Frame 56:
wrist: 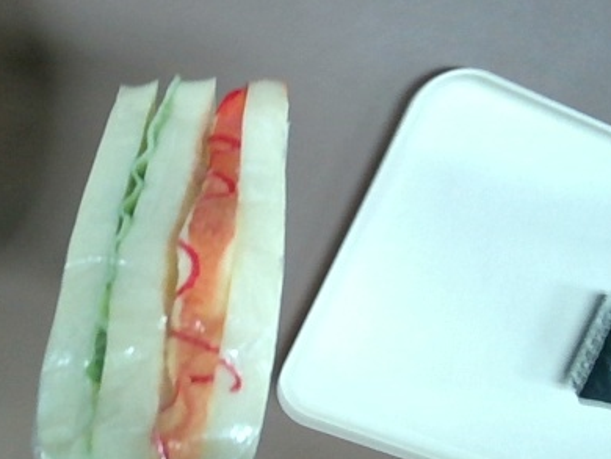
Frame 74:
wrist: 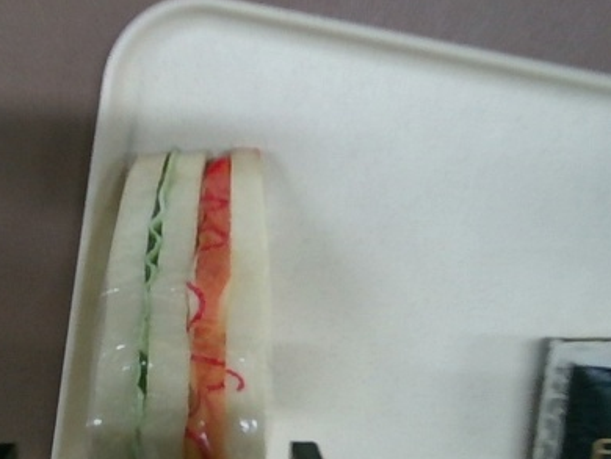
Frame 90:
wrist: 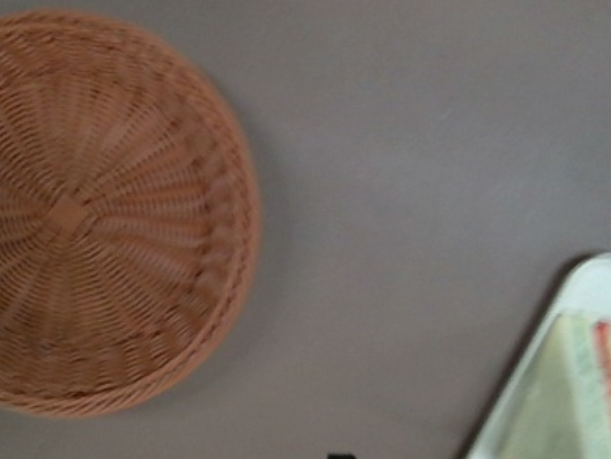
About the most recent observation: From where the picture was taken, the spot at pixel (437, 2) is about 48.4 centimeters away.
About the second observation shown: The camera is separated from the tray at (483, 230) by 24.6 centimeters.
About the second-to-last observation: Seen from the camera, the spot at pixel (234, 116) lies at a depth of 22.7 centimeters.
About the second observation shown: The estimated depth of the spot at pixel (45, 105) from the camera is 21.9 centimeters.
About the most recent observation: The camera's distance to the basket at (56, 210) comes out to 45.8 centimeters.
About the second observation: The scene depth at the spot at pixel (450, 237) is 24.4 centimeters.
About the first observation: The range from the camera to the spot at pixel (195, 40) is 35.8 centimeters.
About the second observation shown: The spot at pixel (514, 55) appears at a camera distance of 23.5 centimeters.
